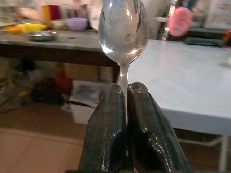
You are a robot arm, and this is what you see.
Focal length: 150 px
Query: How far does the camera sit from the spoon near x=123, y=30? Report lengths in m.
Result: around 0.118 m
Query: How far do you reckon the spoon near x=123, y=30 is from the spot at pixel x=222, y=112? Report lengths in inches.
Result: around 8.9 in
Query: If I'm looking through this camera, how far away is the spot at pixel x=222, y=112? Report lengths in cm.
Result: around 23.8 cm
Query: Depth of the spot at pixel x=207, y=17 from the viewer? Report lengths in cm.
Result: around 82.6 cm
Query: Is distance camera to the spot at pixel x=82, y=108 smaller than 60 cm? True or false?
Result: false
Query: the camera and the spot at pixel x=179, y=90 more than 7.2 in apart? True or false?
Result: true
